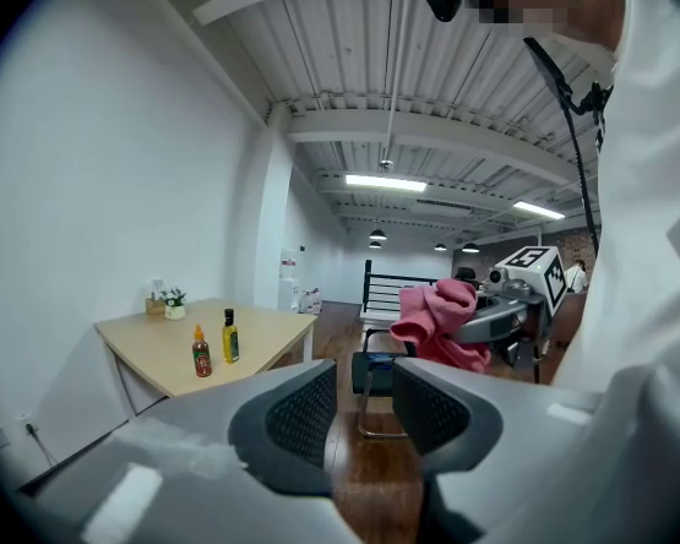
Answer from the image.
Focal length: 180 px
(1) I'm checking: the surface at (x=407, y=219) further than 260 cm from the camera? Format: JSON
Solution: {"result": true}
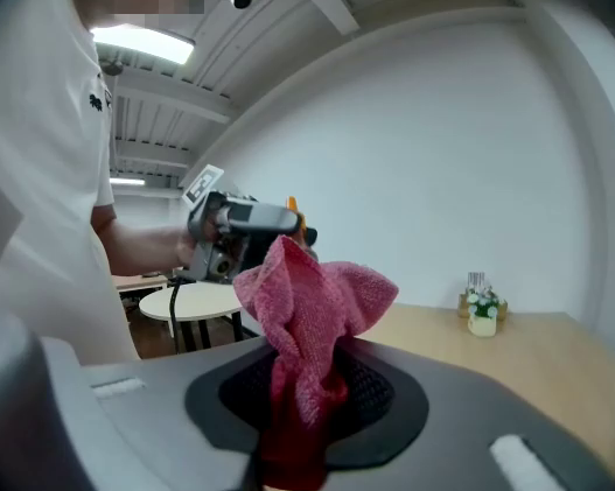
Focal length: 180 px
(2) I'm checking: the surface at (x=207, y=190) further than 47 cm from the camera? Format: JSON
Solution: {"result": false}
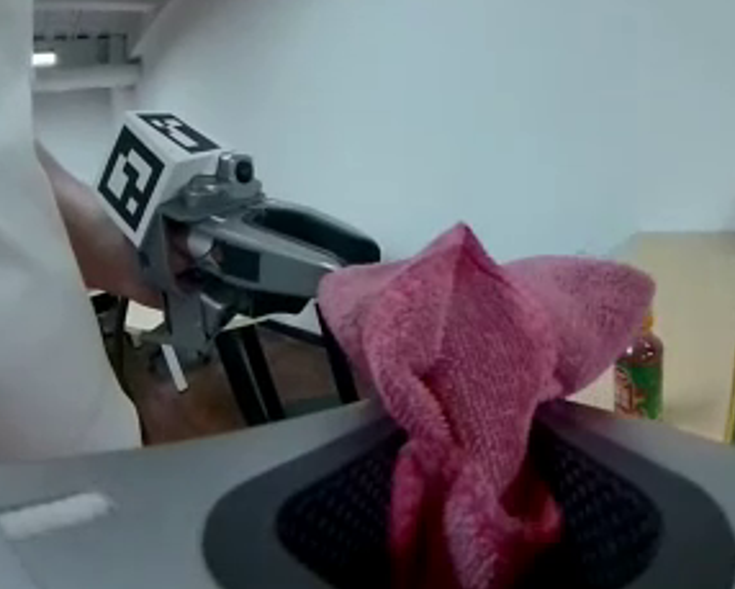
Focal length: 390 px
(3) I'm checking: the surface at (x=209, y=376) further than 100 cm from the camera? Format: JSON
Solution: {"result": true}
